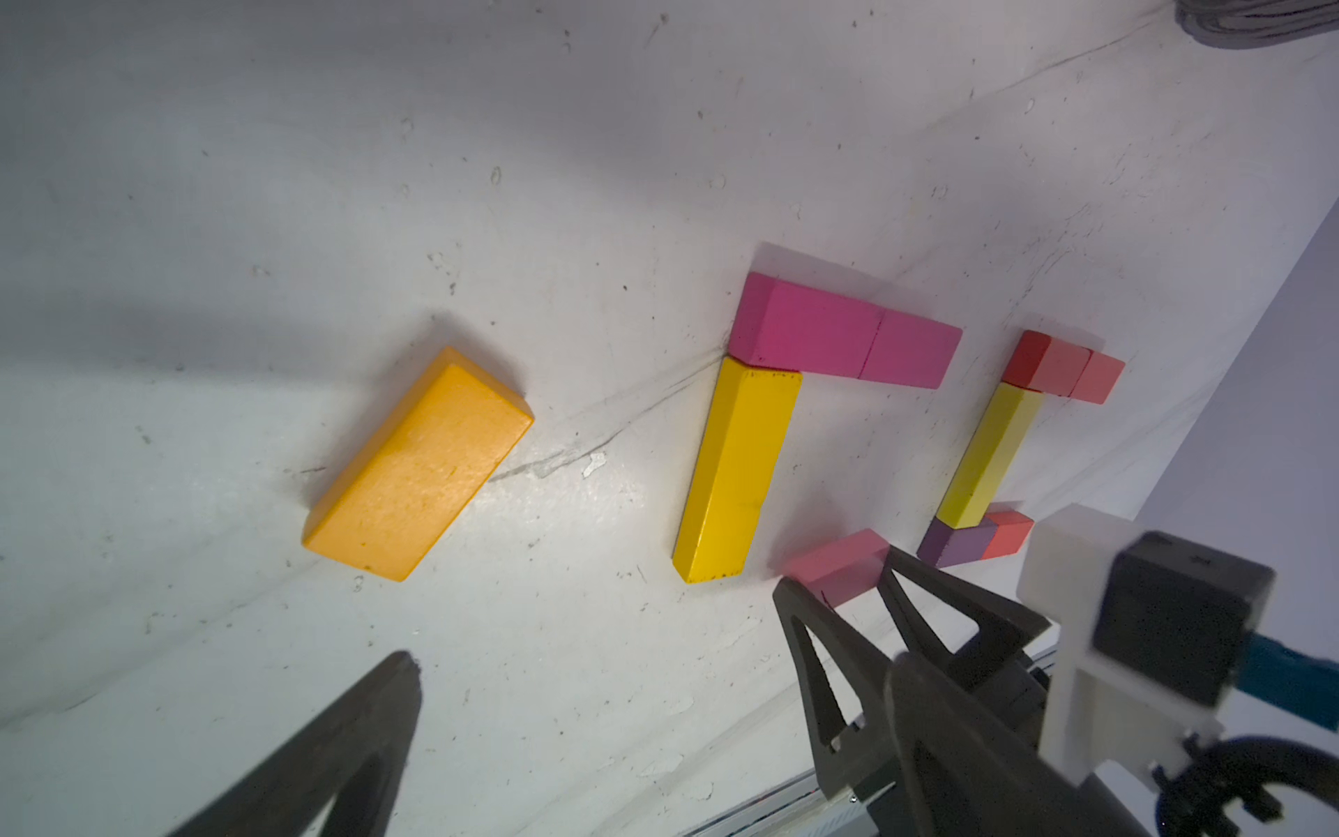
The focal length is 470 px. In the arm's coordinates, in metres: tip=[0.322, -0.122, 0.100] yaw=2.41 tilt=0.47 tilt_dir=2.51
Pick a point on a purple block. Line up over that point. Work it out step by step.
Purple block: at (956, 543)
Going straight down, the gripper lands at: (552, 476)
Error right in the image: about 0.250 m
Error up in the image: about -0.111 m
Image right, in the arm's axes = (cos(yaw), sin(yaw)) = (cos(2.41), sin(2.41)) = (-0.744, 0.668)
Image up, in the arm's axes = (-sin(yaw), cos(yaw)) = (-0.668, -0.744)
Move = error right * image right + error up * image up = 0.250 * (-0.744, 0.668) + (-0.111) * (-0.668, -0.744) = (-0.112, 0.250) m
New position = tip + move = (0.322, -0.122) + (-0.112, 0.250) = (0.210, 0.128) m
Length of the move = sqrt((-0.112)^2 + 0.250^2) = 0.274 m
Lined up before moving (within 0.02 m)? 0.274 >= 0.02, so no
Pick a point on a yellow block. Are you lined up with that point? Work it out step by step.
Yellow block: at (989, 457)
Going straight down, the gripper lands at: (552, 476)
Error right in the image: about 0.256 m
Error up in the image: about -0.053 m (measured parallel to the ground, though from here the point appears above the landing spot)
Image right, in the arm's axes = (cos(yaw), sin(yaw)) = (cos(2.41), sin(2.41)) = (-0.744, 0.668)
Image up, in the arm's axes = (-sin(yaw), cos(yaw)) = (-0.668, -0.744)
Move = error right * image right + error up * image up = 0.256 * (-0.744, 0.668) + (-0.053) * (-0.668, -0.744) = (-0.155, 0.210) m
New position = tip + move = (0.322, -0.122) + (-0.155, 0.210) = (0.167, 0.088) m
Length of the move = sqrt((-0.155)^2 + 0.210^2) = 0.261 m
Lined up (within 0.02 m)? 0.261 >= 0.02, so no
